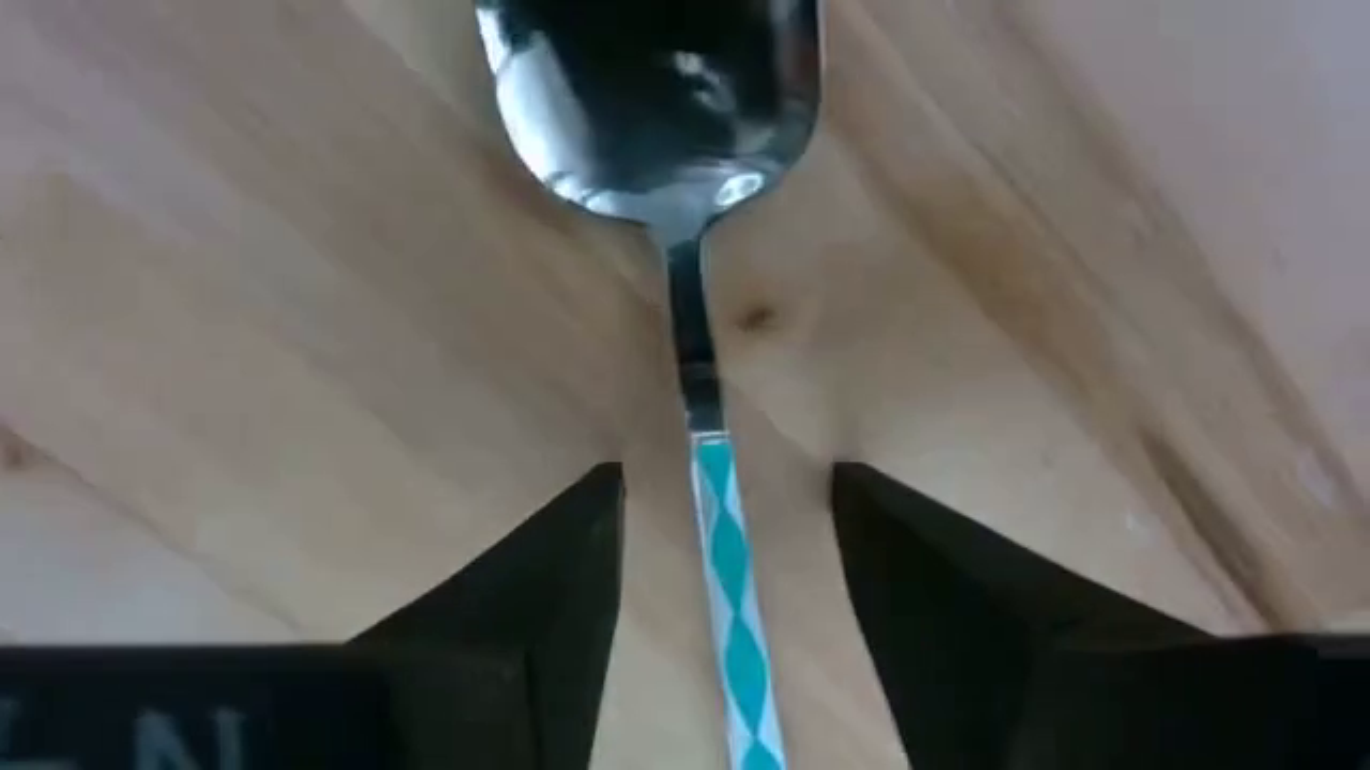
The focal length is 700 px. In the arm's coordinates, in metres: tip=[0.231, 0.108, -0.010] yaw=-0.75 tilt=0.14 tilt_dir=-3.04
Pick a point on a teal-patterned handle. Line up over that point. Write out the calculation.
Teal-patterned handle: at (735, 612)
Where the gripper would land: (746, 496)
Offset right in the picture ≈ -0.001 m
Offset up in the picture ≈ -0.019 m
Picture right, in the arm's axes = (cos(yaw), sin(yaw)) = (cos(-0.75), sin(-0.75)) = (0.732, -0.682)
Picture up, in the arm's axes = (-sin(yaw), cos(yaw)) = (0.682, 0.732)
Move = offset right × picture right + offset up × picture up = -0.001 × (0.732, -0.682) + (-0.019) × (0.682, 0.732) = (-0.014, -0.013) m
Target = tip + move = (0.231, 0.108) + (-0.014, -0.013) = (0.217, 0.095) m
Distance to move = √((-0.014)² + (-0.013)²) = 0.019 m
Lined up to begin with (within 0.02 m)? 0.019 < 0.02, so yes
